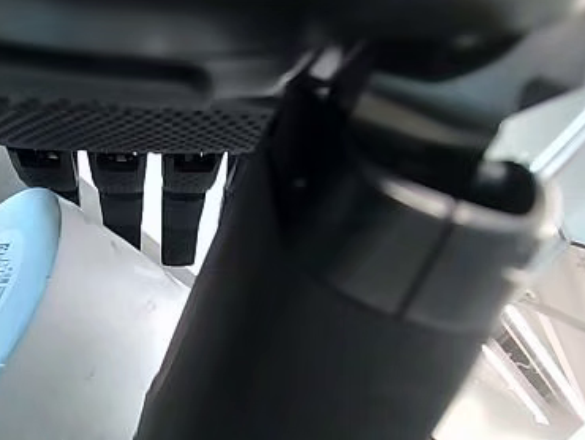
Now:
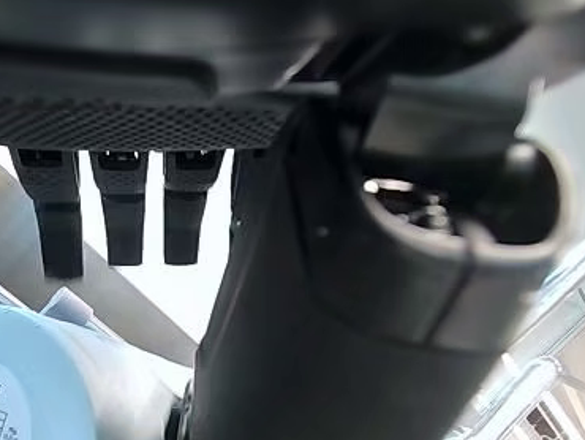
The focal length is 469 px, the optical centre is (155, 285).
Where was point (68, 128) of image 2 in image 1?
on the gripper
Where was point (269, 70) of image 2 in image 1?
on the gripper
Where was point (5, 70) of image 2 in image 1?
on the gripper
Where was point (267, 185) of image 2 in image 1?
on the gripper
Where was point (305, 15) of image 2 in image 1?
on the gripper
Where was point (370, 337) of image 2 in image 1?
on the gripper
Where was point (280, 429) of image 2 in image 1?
on the gripper
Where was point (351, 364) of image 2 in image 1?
on the gripper
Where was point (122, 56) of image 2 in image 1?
on the gripper
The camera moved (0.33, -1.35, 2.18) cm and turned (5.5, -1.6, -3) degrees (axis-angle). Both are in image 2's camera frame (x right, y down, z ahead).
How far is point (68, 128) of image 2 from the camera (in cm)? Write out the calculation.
In image 1: it moves with the camera, so can't triangulate
Depth by eye ≈ 7.3 cm
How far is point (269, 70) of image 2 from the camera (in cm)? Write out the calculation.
In image 1: it moves with the camera, so can't triangulate
Depth by eye ≈ 4.9 cm
